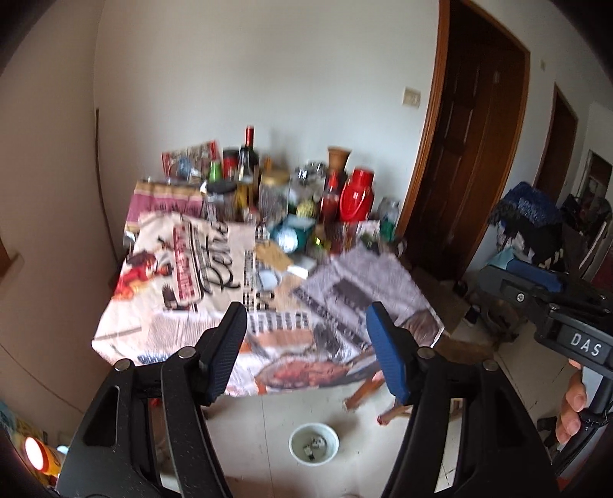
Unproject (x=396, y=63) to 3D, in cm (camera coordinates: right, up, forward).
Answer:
(38.1, 77.9, 71.7)

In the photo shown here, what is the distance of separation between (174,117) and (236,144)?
0.949 ft

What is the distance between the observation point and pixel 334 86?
0.767 m

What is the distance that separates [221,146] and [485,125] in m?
1.722

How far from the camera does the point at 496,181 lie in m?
1.199

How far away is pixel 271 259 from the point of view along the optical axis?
54.0 centimetres

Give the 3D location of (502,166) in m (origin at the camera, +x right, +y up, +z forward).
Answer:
(1.339, 0.552, 1.125)

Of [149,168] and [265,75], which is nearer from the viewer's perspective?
[265,75]

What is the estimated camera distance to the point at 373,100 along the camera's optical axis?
0.823m

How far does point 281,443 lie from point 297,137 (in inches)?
50.38

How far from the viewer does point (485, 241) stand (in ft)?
4.628

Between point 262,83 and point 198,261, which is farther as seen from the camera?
point 262,83

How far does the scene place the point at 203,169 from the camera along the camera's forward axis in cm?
83.5

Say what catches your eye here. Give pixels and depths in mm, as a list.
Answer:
- crumpled foil ball (312, 172): 936 mm
- red jug (356, 197): 696 mm
- table (160, 337): 368 mm
- dark wooden door (471, 153): 1343 mm
- white bowl (314, 444): 728 mm

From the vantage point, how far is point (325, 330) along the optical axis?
0.435m

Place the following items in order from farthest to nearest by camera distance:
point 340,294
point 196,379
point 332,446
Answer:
point 332,446, point 340,294, point 196,379

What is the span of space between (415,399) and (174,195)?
30.49 inches

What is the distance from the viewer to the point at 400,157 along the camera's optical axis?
1.001 metres
